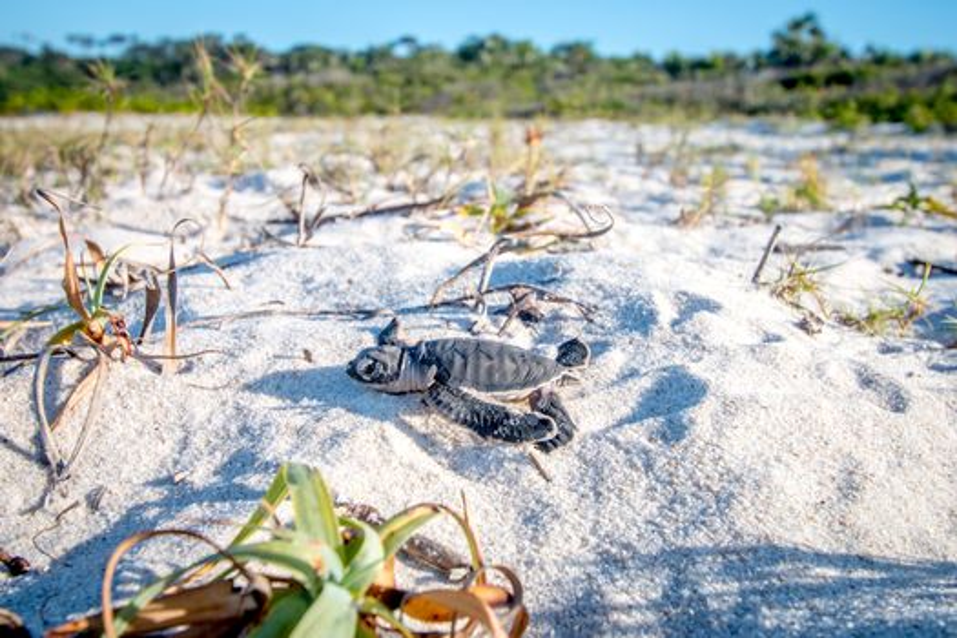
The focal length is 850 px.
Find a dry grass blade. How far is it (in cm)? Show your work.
Position in the image: (172, 301)
Opposite edges: (168, 372), (181, 219)
Size in pixels = sqrt((181 - 168)**2 + (372 - 219)**2) = 154 px
True size ~ 5.5 cm
Distance = focal length * true size / size in pixels = 850 * 5.5 / 154 = 30.4 cm
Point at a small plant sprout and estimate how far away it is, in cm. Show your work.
Position in the image: (95, 339)
Opposite edges: (55, 482), (121, 248)
Size in pixels = sqrt((121 - 55)**2 + (482 - 248)**2) = 243 px
True size ~ 8.3 cm
Distance = focal length * true size / size in pixels = 850 * 8.3 / 243 = 29.0 cm
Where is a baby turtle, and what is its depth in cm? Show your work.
Position in the image: (478, 378)
Opposite edges: (352, 360), (567, 412)
Size in pixels = sqrt((567 - 352)**2 + (412 - 360)**2) = 221 px
True size ~ 7.5 cm
Distance = focal length * true size / size in pixels = 850 * 7.5 / 221 = 28.8 cm
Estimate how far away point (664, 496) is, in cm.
25.9
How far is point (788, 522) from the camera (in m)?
0.248
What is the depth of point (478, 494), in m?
0.263
